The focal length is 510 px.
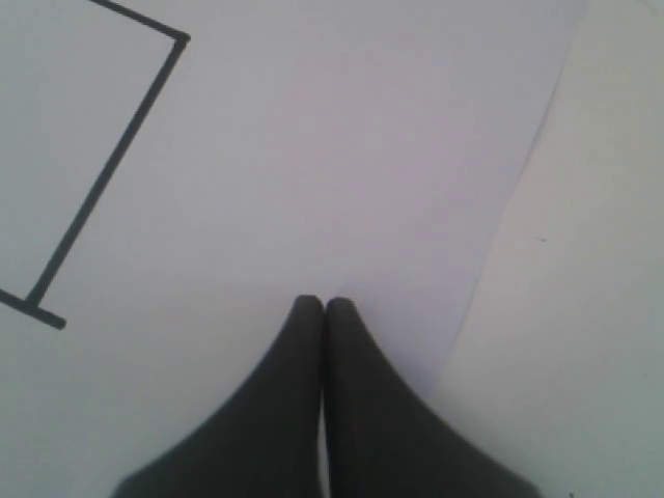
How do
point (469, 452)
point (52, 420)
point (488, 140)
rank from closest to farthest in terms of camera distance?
point (469, 452)
point (52, 420)
point (488, 140)

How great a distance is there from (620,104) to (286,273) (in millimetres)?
108

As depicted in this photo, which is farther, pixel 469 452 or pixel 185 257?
pixel 185 257

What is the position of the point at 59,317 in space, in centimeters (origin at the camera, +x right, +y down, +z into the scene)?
(-6.8, 2.3, 12.9)

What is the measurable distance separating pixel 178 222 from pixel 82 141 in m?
0.035

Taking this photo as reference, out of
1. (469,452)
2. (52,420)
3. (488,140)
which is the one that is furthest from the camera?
(488,140)

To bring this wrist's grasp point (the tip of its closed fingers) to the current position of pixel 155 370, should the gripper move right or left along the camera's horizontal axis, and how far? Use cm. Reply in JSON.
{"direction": "left", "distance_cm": 4.3}

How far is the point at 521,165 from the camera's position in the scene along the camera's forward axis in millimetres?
144

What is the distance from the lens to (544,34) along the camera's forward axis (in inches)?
6.05

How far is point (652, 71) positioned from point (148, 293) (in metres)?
0.156

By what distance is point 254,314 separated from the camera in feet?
0.431

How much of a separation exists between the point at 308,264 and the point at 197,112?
53 mm

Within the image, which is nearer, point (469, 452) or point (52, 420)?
point (469, 452)

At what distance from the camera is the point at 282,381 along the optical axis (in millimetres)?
83

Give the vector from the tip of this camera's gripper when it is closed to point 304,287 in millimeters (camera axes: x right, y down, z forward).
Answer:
(-6, -16, 13)

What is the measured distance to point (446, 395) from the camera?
0.422ft

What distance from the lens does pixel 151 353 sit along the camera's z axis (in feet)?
0.421

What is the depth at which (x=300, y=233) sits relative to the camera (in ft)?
0.449

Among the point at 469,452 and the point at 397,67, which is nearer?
the point at 469,452

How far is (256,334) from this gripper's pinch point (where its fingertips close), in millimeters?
21

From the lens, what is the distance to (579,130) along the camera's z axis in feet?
0.482

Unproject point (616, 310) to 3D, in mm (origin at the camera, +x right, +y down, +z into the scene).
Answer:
(75, 22, 135)

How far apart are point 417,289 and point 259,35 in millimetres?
86

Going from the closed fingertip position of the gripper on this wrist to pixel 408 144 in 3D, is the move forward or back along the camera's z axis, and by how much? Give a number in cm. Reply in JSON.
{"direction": "forward", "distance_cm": 2.4}

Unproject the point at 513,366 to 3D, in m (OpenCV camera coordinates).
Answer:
(0.046, 0.035, 0.131)

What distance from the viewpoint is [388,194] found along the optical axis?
0.460 feet

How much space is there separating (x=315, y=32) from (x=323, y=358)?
98 millimetres
